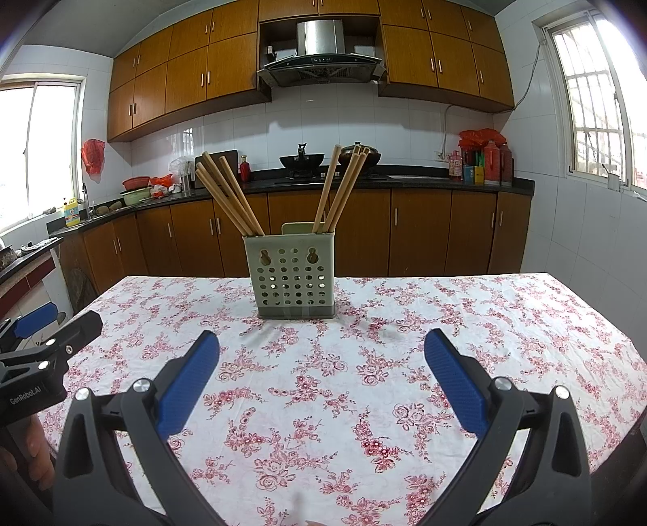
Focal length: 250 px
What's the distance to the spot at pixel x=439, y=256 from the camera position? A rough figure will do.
About 158 cm.
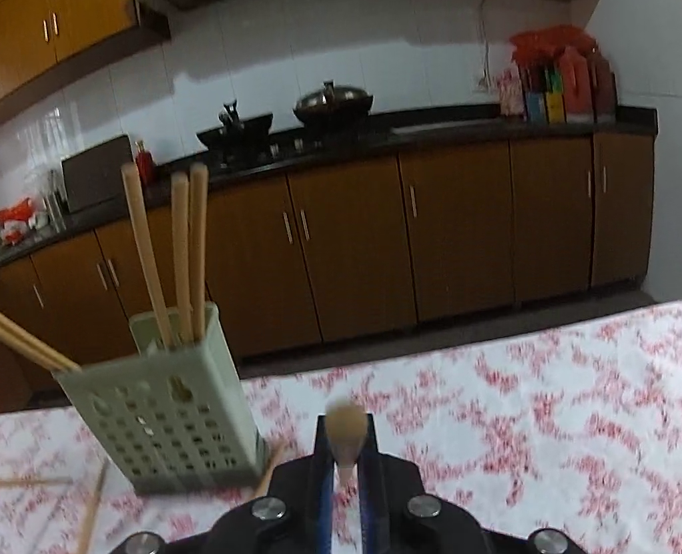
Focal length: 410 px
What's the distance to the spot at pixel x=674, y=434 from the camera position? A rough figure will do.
About 25 cm.
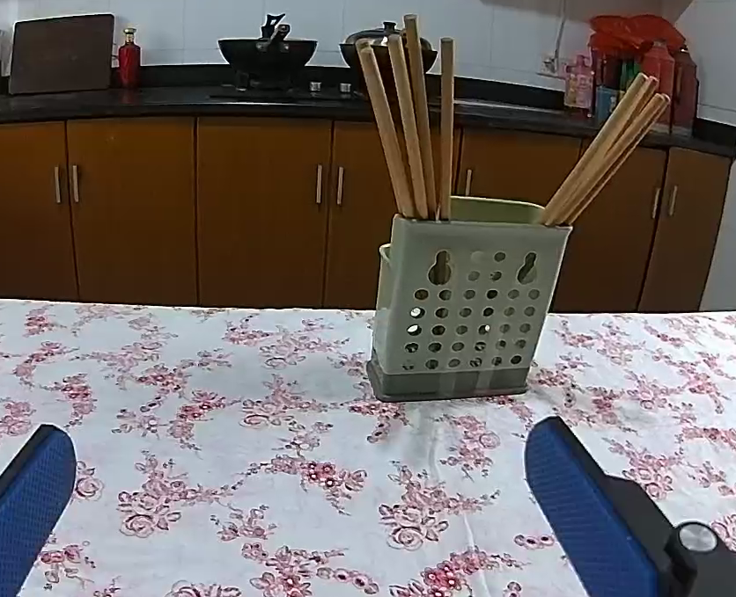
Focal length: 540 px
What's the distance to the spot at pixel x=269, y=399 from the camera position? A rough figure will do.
About 40 cm.
